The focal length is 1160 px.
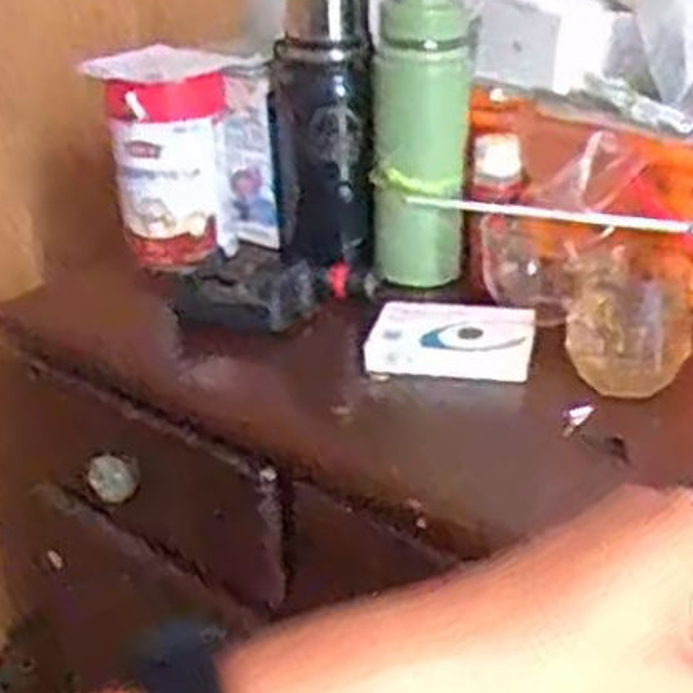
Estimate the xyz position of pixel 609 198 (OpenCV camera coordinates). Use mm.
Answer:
(203, -115, 898)

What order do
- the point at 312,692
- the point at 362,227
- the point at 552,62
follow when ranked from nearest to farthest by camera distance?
the point at 312,692, the point at 552,62, the point at 362,227

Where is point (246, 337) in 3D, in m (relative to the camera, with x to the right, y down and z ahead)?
(-0.082, -0.007, 0.968)

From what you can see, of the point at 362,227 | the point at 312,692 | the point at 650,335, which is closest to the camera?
the point at 312,692

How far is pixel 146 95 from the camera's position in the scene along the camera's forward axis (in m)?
1.013

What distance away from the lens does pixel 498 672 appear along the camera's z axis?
28.3cm

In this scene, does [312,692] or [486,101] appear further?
[486,101]

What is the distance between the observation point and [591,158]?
34.85 inches

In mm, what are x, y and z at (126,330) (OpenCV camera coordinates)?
(-201, -14, 1085)

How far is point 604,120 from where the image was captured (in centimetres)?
89.0

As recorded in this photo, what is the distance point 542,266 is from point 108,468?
38.9 cm

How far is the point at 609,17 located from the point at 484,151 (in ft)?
0.520

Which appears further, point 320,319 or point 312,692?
point 320,319

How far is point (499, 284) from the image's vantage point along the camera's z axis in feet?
3.167

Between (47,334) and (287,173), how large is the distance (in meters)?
0.260

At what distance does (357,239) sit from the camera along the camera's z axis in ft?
3.404

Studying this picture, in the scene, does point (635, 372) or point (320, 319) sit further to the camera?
point (320, 319)

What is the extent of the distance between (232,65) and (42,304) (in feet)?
0.889

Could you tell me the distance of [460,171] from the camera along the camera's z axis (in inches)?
39.22

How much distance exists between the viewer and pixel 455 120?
97.7cm

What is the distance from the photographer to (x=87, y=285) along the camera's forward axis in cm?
106.8

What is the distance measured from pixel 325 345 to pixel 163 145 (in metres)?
0.226

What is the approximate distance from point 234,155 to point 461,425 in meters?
0.377
